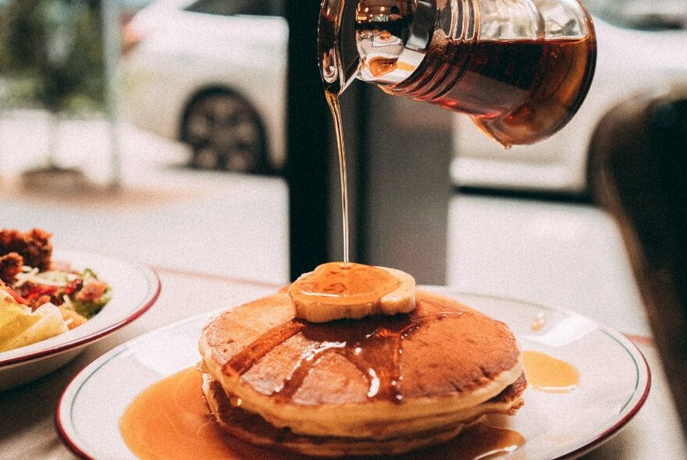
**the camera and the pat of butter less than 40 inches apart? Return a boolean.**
true

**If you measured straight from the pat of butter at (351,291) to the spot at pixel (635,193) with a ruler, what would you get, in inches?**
10.3 inches

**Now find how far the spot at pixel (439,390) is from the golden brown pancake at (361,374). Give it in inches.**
1.3 inches

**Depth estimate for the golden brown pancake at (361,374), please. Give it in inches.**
18.4 inches

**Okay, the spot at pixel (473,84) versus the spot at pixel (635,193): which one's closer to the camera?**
the spot at pixel (473,84)

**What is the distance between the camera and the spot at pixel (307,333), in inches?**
19.6 inches

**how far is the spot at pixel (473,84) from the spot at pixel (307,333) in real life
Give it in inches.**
5.5 inches

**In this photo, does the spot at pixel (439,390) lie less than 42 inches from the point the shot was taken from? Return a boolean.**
true

